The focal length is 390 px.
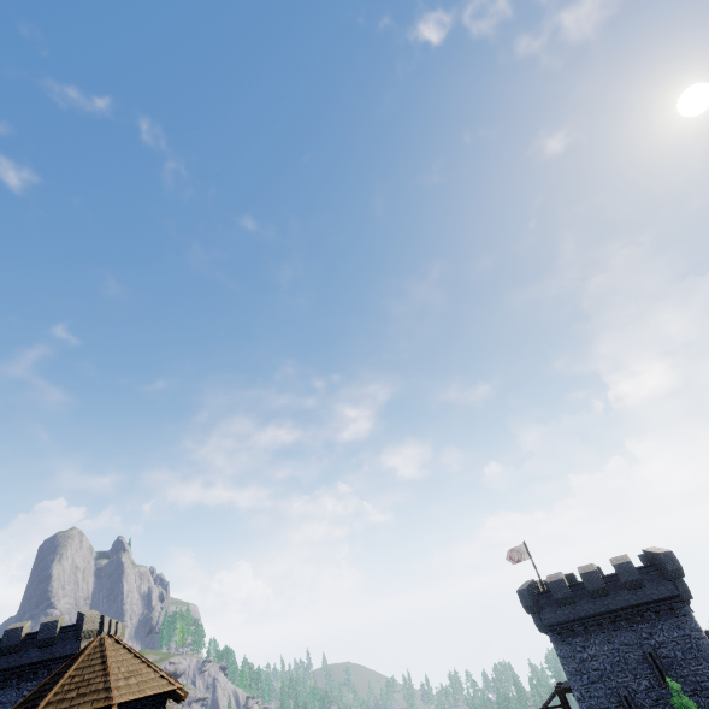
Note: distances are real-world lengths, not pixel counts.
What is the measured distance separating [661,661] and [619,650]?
95.7 inches

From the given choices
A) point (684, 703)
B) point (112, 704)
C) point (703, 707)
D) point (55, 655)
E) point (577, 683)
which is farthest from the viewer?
point (55, 655)

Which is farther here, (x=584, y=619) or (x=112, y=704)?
(x=584, y=619)

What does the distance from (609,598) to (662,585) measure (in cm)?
371

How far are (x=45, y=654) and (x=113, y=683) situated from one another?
27.8 m

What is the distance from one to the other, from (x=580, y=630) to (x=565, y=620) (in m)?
1.21

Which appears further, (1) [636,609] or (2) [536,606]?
(2) [536,606]

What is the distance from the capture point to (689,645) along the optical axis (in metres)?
26.5

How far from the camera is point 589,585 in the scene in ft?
97.8

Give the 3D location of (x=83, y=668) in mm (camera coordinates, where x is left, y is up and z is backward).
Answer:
(9972, -11687, -13495)

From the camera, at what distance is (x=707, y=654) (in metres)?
25.9

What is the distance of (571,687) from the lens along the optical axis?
28.6 meters

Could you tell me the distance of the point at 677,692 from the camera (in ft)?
68.5

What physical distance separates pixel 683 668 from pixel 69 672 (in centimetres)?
3674

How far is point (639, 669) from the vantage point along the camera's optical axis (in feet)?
89.0

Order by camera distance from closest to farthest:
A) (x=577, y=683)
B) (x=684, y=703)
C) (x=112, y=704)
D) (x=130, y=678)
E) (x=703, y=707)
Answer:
(x=112, y=704) < (x=130, y=678) < (x=684, y=703) < (x=703, y=707) < (x=577, y=683)

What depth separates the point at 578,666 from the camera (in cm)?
2877

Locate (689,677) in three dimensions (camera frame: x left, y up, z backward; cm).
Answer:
(-2267, -2219, -2585)

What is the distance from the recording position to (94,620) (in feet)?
106

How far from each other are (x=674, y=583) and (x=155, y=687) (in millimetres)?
33959

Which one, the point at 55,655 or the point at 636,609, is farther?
the point at 55,655

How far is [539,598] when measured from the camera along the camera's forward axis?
3129cm

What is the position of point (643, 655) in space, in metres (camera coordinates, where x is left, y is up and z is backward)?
(-20.72, -21.95, -27.37)
